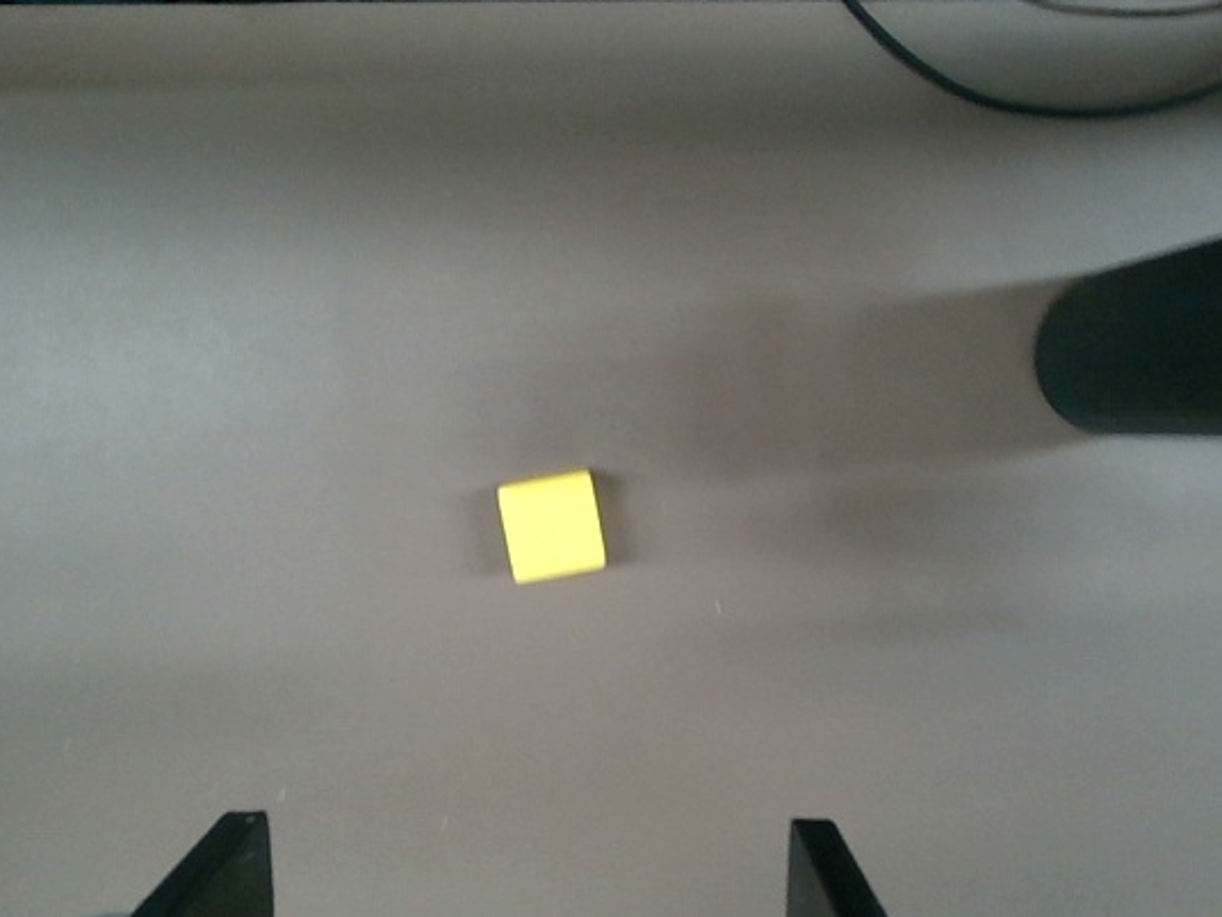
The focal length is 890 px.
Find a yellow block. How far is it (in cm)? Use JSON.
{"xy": [552, 528], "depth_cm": 46.3}
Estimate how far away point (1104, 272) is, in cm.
46.5
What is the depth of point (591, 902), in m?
0.542
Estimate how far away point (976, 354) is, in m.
0.507
